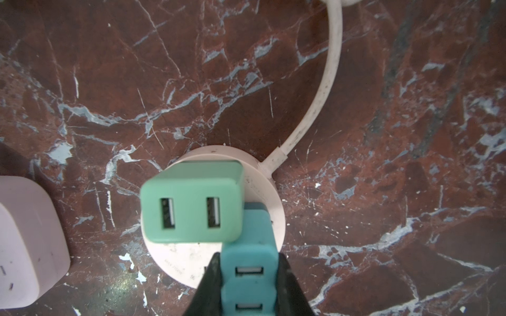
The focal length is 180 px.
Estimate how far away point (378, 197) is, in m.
0.150
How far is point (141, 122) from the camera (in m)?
0.137
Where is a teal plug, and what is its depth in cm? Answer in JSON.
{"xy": [192, 198], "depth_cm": 6.9}
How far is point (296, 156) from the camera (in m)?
0.142
